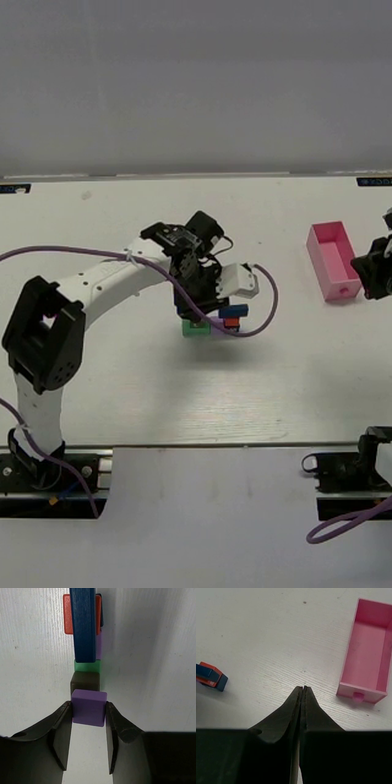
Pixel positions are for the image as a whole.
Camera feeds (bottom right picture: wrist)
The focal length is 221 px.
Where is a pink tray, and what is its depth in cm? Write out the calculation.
Pixel: (369, 650)
Edges: (360, 699), (382, 603)
Size in the image = sqrt((382 - 360)**2 + (699 - 603)**2) = 98 px
Actual size ~ 17.5 cm
Distance from the camera = focal length * actual size / size in the image = 221 * 17.5 / 98 = 39.5 cm
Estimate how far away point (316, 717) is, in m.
0.09
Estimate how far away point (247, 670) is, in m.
0.43
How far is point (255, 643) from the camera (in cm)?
44.5
